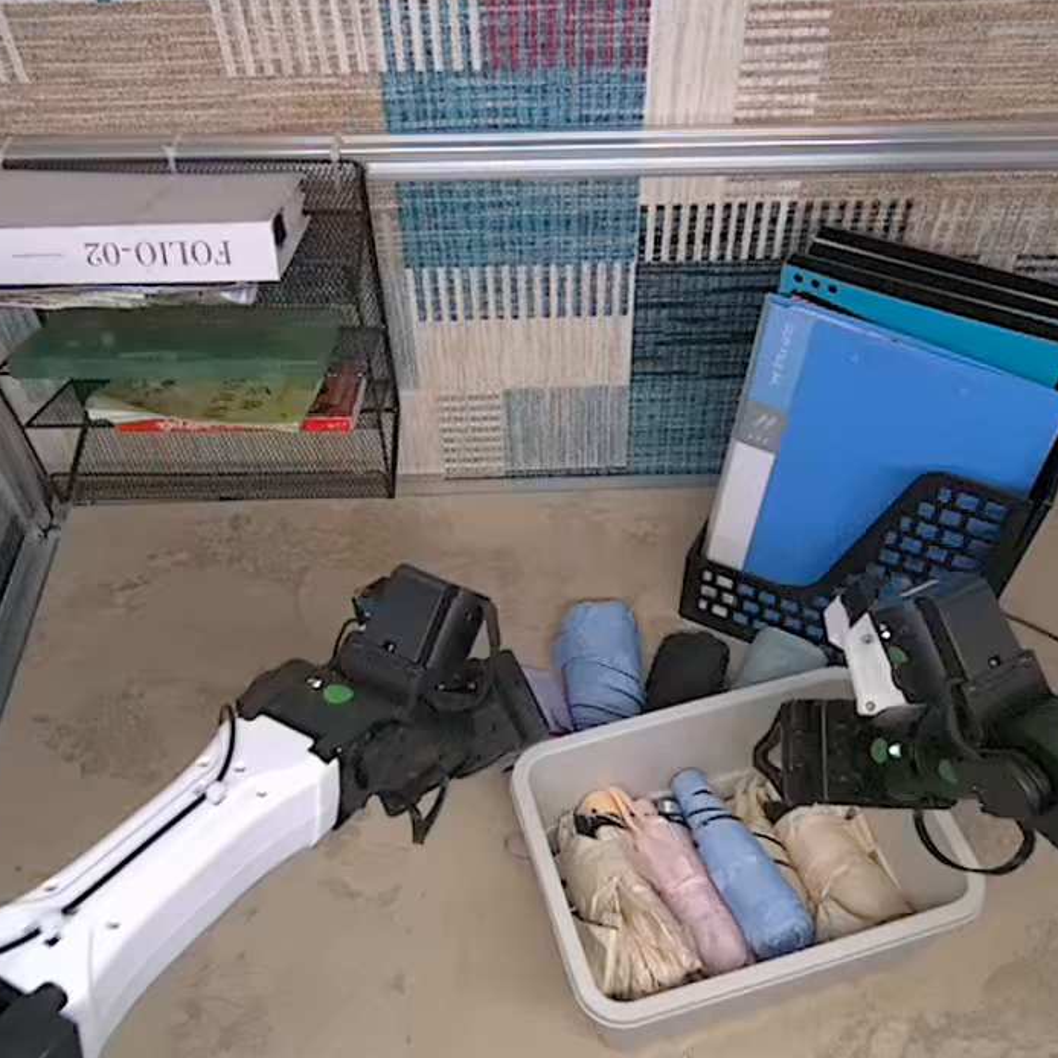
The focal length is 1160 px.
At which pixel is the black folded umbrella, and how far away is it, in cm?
(688, 663), 106.3 cm
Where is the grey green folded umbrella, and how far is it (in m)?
(772, 653), 1.051 m
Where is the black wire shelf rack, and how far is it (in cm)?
(278, 389), 103.8 cm
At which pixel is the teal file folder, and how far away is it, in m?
(1040, 345), 0.893 m
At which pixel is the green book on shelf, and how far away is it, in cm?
(61, 343), 99.4 cm
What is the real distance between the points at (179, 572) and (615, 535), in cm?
44.4
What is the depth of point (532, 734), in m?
0.772
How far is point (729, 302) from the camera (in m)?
1.112
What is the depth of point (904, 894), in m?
0.887
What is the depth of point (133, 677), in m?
1.081
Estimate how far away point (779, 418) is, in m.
0.967
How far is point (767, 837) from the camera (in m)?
0.923
